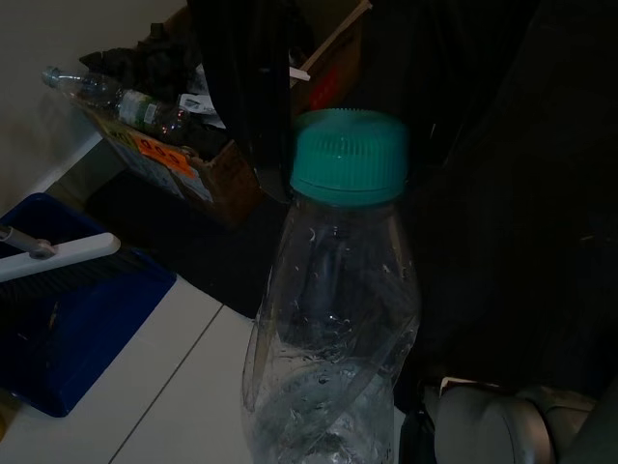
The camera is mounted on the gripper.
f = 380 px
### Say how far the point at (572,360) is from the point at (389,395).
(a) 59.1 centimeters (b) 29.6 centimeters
(a) 59.1 centimeters

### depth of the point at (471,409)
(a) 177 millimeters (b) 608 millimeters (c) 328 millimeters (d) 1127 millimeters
(c) 328 millimeters

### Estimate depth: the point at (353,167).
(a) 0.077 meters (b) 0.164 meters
(a) 0.077 meters

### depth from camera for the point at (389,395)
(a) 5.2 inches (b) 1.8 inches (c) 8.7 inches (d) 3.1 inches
(a) 5.2 inches

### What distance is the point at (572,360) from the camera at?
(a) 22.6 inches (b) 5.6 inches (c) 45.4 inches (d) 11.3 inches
(a) 22.6 inches

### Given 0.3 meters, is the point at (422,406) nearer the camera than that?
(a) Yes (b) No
(b) No

